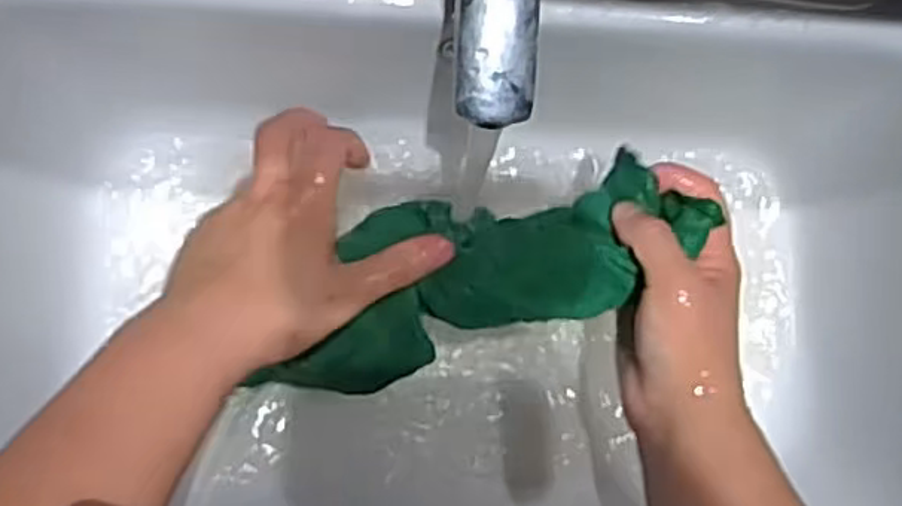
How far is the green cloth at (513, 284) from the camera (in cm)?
46.8
